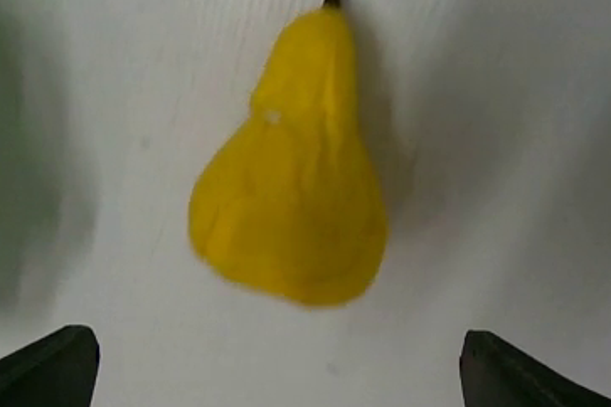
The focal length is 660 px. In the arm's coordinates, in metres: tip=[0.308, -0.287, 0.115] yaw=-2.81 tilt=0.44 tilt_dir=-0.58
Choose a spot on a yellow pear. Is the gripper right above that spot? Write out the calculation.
Yellow pear: at (286, 212)
Spot straight below the gripper: (321, 249)
Offset right in the picture: about -0.010 m
Offset up in the picture: about 0.010 m
Picture right, in the arm's axes = (cos(yaw), sin(yaw)) = (cos(-2.81), sin(-2.81)) = (-0.946, -0.326)
Picture up, in the arm's axes = (-sin(yaw), cos(yaw)) = (0.326, -0.946)
Move = offset right * picture right + offset up * picture up = -0.010 * (-0.946, -0.326) + 0.010 * (0.326, -0.946) = (0.013, -0.006) m
Target = tip + move = (0.308, -0.287) + (0.013, -0.006) = (0.321, -0.293) m
Length of the move = sqrt(0.013^2 + (-0.006)^2) = 0.014 m
Lined up (within 0.02 m)? 0.014 < 0.02, so yes
